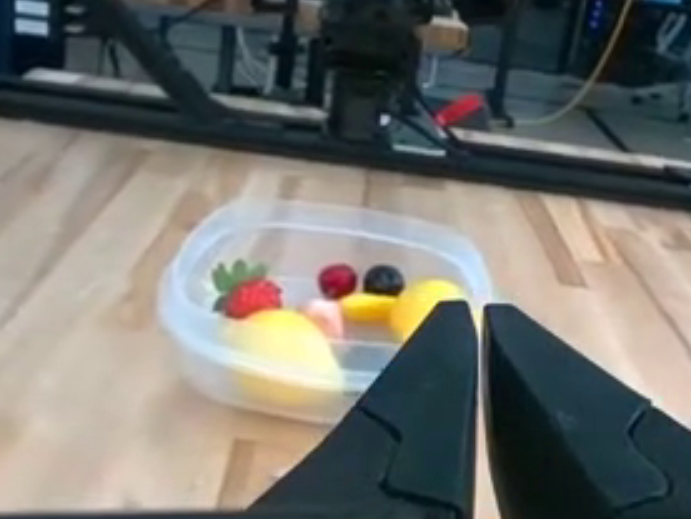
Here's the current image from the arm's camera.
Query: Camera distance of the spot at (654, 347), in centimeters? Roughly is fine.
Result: Maybe 51 centimeters.
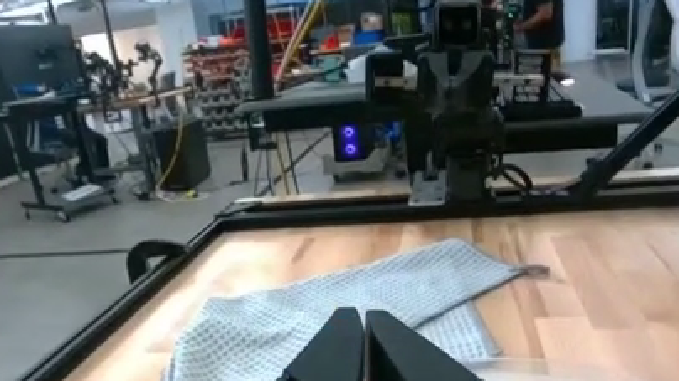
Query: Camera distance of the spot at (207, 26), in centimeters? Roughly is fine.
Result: Maybe 500 centimeters.
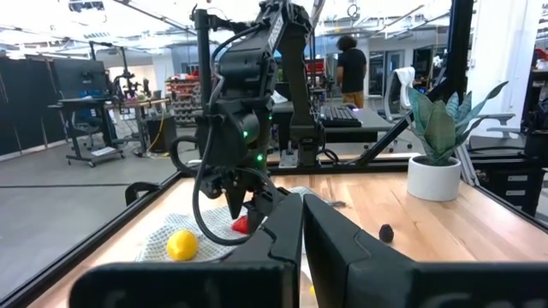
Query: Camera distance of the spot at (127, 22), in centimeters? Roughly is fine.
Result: Maybe 455 centimeters.
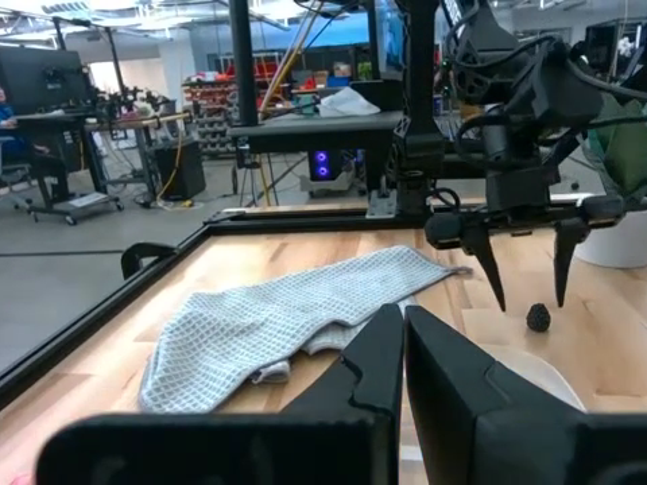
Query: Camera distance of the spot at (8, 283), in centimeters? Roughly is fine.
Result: Maybe 277 centimeters.
